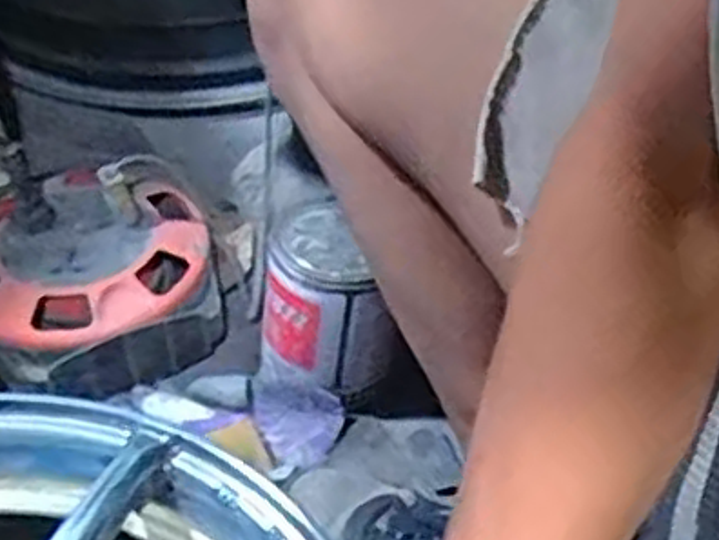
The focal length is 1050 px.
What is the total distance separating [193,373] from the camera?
0.821 metres

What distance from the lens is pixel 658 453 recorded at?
1.155 feet

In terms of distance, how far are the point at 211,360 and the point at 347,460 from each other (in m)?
0.136

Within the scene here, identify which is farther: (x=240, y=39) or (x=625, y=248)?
(x=240, y=39)

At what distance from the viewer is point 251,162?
0.913 meters

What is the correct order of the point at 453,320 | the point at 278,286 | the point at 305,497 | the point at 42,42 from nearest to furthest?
the point at 453,320 → the point at 305,497 → the point at 278,286 → the point at 42,42

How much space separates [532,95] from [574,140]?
0.142 meters

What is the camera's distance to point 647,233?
35.2cm

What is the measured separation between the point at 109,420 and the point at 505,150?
0.823ft

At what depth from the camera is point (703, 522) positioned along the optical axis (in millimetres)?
381

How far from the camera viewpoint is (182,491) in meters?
0.534

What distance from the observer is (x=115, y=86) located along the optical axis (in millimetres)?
1089

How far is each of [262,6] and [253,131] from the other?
1.781 feet

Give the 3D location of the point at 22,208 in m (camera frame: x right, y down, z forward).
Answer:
(-0.260, -0.047, 0.820)

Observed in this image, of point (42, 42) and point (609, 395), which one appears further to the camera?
point (42, 42)

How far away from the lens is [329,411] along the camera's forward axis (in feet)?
2.652

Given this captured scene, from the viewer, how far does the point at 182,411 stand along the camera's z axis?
2.588 ft

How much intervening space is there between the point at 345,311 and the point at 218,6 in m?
0.431

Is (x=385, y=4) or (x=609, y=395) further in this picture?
(x=385, y=4)

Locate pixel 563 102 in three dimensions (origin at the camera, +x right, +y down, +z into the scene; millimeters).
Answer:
(97, -79, 501)

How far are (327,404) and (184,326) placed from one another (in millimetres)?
126

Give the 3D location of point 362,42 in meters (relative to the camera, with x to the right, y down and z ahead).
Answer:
(0.001, -0.108, 0.505)

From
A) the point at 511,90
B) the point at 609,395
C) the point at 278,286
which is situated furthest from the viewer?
the point at 278,286
